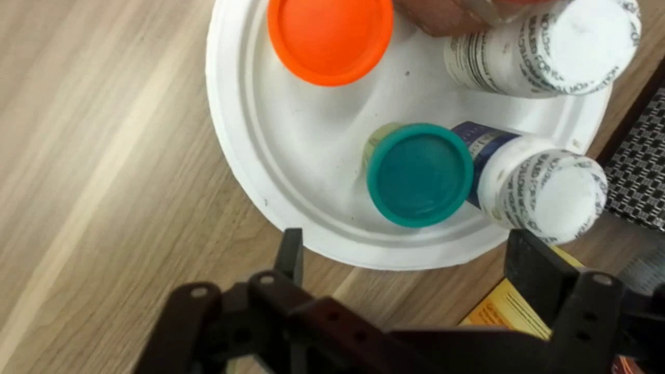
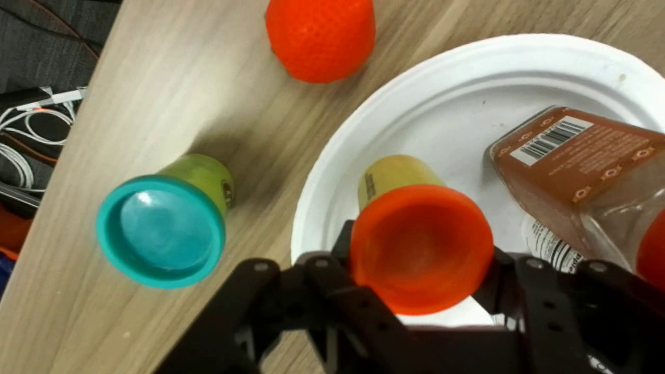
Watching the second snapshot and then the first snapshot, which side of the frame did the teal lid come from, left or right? Left.
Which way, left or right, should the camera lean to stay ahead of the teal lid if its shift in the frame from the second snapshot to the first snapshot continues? Right.
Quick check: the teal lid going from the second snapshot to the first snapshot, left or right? Right.
